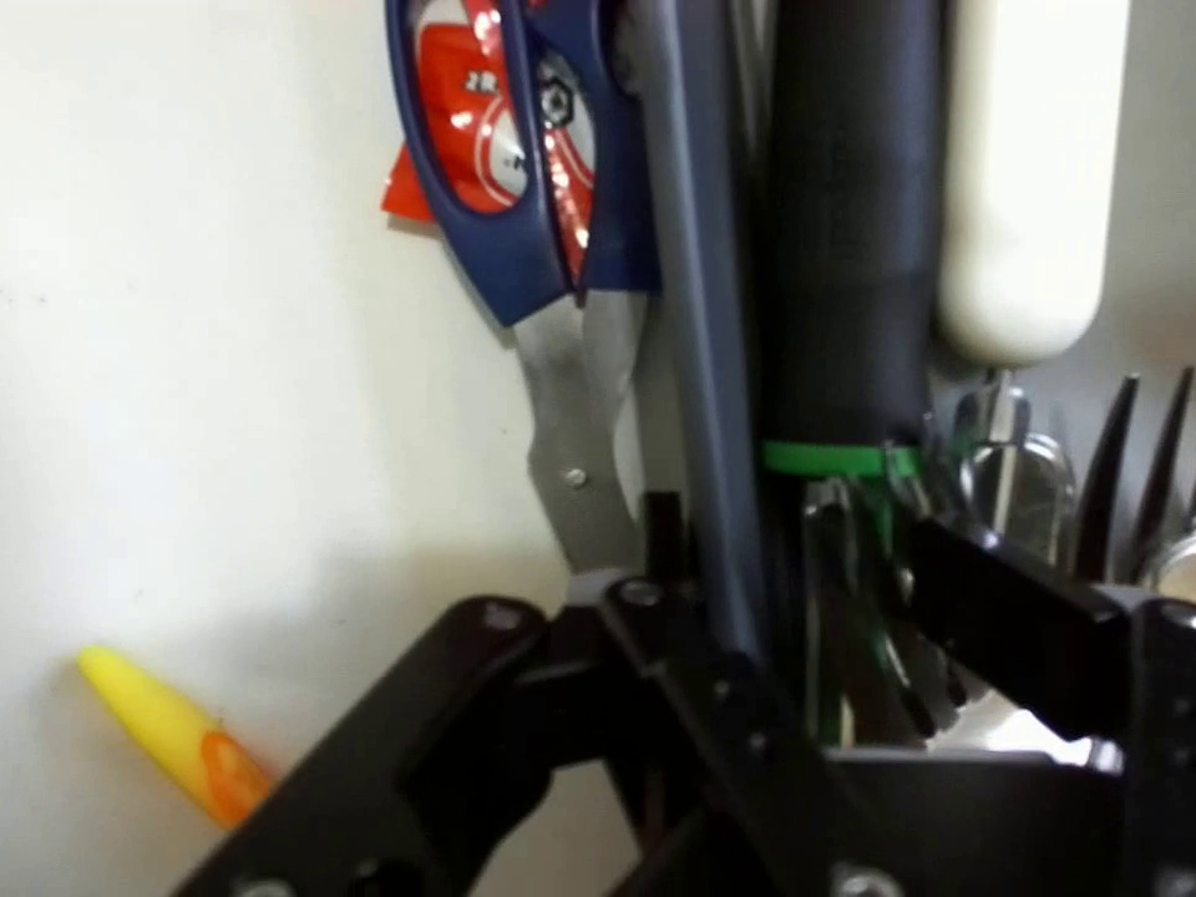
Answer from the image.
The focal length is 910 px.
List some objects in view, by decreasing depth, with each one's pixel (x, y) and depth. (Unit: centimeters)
yellow and orange pen: [188, 745]; 21.5 cm
blue-handled scissors: [577, 359]; 18.7 cm
red plastic packet: [461, 64]; 18.7 cm
dark gray utensil: [690, 87]; 15.3 cm
black and green handle: [850, 262]; 15.2 cm

